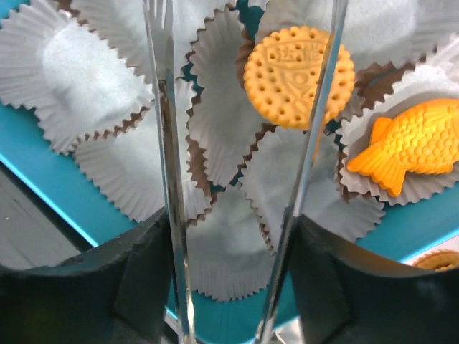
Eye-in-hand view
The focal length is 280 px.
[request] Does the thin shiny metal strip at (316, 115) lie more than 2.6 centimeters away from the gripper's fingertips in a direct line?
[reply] Yes.
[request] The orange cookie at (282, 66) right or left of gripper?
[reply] Right.
